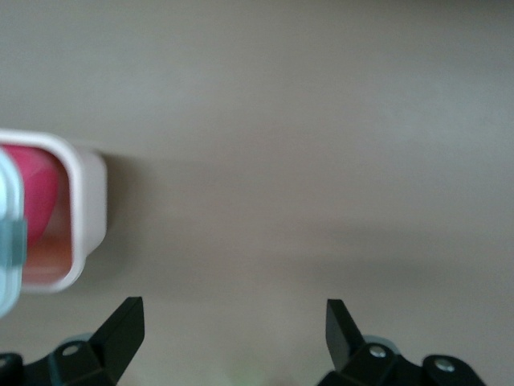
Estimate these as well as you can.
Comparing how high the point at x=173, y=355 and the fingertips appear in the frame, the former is lower.
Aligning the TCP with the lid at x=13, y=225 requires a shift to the left.
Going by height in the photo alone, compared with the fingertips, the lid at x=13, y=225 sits higher.
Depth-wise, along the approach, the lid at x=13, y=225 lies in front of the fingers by 22.7 centimeters.
